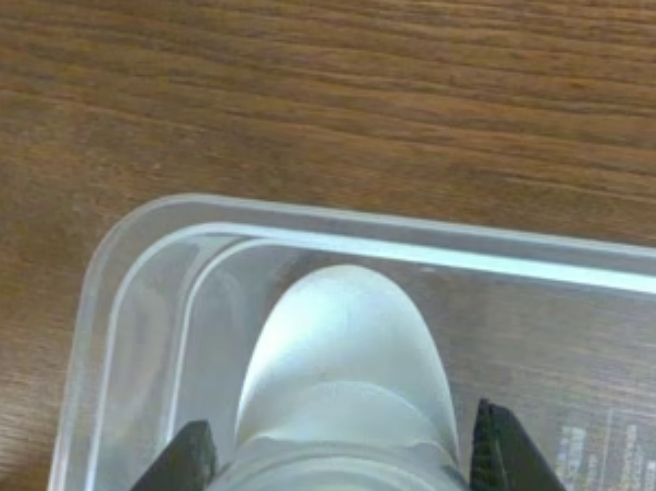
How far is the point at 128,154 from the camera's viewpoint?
0.753 feet

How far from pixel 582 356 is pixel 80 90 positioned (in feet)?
0.58

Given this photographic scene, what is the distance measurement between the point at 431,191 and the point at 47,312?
0.13m

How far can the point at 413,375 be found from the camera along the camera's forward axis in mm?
96

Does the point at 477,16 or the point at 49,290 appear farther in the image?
the point at 49,290

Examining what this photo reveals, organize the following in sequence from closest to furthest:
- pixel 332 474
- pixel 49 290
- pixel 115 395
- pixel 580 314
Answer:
pixel 332 474 → pixel 115 395 → pixel 580 314 → pixel 49 290

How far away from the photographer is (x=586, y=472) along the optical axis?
208 mm

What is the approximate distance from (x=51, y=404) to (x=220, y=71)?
0.12 metres

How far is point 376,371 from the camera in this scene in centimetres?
9.4

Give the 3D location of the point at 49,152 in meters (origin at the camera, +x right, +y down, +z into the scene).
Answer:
(-0.093, -0.031, 0.233)

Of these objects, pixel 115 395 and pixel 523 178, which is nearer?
pixel 115 395

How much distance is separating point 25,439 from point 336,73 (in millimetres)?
157

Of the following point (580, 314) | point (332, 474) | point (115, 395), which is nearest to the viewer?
point (332, 474)

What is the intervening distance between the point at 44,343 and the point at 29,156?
0.06m

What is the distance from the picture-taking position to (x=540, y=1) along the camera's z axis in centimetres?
21.0

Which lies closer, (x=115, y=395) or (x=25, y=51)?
(x=115, y=395)

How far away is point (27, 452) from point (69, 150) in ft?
0.33

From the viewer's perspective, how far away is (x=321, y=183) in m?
0.22

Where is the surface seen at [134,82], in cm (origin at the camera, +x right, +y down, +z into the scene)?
(-6.4, -5.4, 22.9)

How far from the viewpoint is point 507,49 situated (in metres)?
0.21

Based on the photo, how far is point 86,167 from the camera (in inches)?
9.12

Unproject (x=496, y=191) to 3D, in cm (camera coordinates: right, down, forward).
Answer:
(5.0, -1.6, 21.2)

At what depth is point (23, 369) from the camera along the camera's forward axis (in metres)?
0.23
